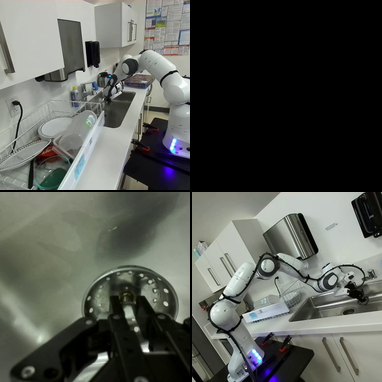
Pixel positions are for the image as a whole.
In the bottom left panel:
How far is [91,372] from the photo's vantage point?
13.10 inches

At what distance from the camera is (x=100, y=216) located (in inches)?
8.14

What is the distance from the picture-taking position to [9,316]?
0.289 metres

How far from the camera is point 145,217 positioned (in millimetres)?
200

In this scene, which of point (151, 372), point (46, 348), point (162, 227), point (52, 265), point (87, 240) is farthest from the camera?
point (52, 265)

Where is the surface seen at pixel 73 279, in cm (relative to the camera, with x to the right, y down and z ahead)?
(-2.9, -1.0, 26.0)

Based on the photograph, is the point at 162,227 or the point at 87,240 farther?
the point at 87,240

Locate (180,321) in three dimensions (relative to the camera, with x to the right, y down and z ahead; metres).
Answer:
(0.118, 0.049, 0.271)

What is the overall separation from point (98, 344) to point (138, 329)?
45 mm

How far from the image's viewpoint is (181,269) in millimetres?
227

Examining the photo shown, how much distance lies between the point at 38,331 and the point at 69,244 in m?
0.164

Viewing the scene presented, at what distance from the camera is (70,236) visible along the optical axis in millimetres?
225

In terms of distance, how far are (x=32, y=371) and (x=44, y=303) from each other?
0.712 ft

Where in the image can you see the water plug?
[160, 295]

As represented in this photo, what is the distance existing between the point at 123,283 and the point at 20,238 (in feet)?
0.486

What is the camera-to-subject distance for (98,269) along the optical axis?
245mm

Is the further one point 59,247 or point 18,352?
point 18,352

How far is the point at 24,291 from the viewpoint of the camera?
283mm
